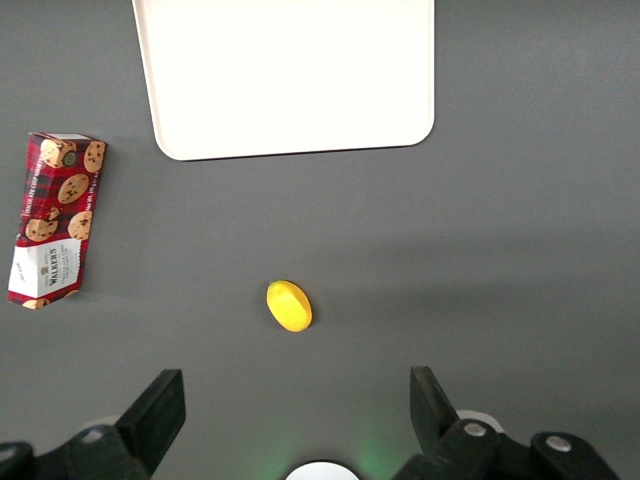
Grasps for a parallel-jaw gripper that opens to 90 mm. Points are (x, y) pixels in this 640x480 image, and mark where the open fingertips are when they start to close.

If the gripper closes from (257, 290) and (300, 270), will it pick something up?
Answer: No

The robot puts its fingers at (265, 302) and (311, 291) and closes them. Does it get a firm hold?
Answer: Yes

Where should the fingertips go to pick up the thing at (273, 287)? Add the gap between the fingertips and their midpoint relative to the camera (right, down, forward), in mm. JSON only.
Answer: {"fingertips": [[267, 310], [315, 296]], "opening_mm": 78, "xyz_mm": [-48, 88, 590]}

